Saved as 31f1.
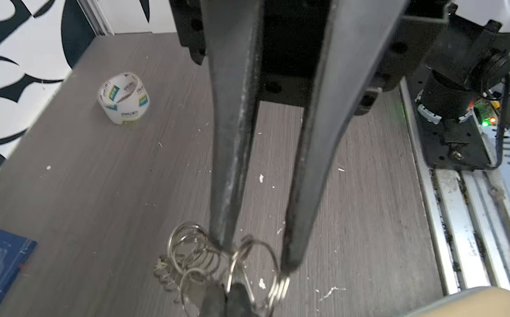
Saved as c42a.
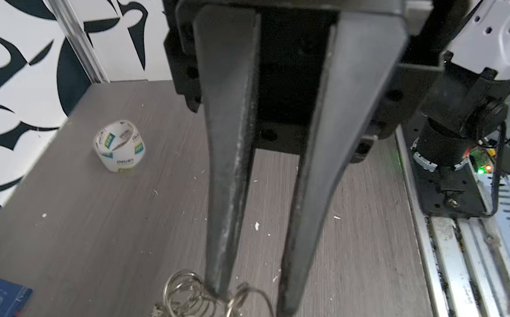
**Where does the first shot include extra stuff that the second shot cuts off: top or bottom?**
bottom

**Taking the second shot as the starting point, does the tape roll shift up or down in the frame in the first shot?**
up

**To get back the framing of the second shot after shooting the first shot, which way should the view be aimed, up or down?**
up

